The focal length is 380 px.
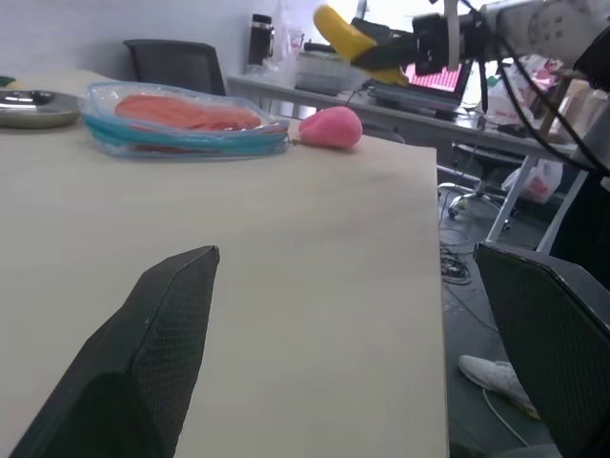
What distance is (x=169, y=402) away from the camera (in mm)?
66

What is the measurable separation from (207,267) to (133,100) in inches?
19.49

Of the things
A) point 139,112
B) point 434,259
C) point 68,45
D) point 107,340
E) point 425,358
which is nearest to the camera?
point 107,340

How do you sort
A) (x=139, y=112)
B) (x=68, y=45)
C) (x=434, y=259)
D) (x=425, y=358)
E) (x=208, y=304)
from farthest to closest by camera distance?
(x=68, y=45)
(x=139, y=112)
(x=434, y=259)
(x=425, y=358)
(x=208, y=304)

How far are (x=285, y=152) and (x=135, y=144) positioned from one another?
211 mm

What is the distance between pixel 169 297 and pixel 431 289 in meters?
0.267

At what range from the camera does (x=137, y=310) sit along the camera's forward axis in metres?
0.066

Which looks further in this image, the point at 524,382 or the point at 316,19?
the point at 316,19

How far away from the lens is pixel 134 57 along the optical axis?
2.978 feet

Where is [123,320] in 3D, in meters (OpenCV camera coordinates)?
(-0.031, 0.015, 0.064)

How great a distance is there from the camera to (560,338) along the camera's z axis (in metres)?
0.068

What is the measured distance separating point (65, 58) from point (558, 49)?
0.940 metres

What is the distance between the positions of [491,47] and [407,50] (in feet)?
0.285

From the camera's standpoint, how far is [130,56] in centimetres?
95.3

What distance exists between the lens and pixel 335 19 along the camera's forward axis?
370 millimetres

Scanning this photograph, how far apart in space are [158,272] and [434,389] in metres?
0.188

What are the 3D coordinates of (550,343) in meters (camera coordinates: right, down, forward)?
(0.047, 0.022, 0.071)

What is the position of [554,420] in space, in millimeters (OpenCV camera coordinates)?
(47, 36, 70)

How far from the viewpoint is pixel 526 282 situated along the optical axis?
79 millimetres

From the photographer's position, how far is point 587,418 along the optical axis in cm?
6.2

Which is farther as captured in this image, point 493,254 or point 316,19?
point 316,19

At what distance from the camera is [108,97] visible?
491 millimetres

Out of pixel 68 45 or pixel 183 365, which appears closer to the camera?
pixel 183 365
